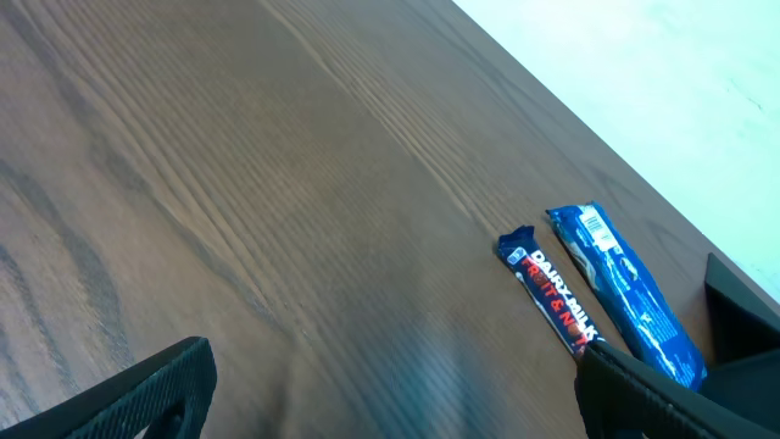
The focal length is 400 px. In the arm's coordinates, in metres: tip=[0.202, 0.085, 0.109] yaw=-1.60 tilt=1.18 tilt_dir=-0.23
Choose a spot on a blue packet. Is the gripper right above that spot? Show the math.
Blue packet: pixel (616, 273)
Where the gripper would land: below the image
Offset right in the image ≈ 0.252 m
Offset up in the image ≈ 0.139 m
Image right, in the arm's axes = (cos(yaw), sin(yaw)) = (cos(-1.60), sin(-1.60)) = (-0.029, -1.000)
Image up, in the arm's axes = (-sin(yaw), cos(yaw)) = (1.000, -0.029)
Move = offset right × image right + offset up × image up = 0.252 × (-0.029, -1.000) + 0.139 × (1.000, -0.029) = (0.132, -0.256) m
Goal = tip + move = (0.202, 0.085) + (0.132, -0.256) = (0.334, -0.171) m
Length of the move = √(0.132² + (-0.256)²) = 0.288 m
Lined up (within 0.02 m)? 0.288 ≥ 0.02, so no
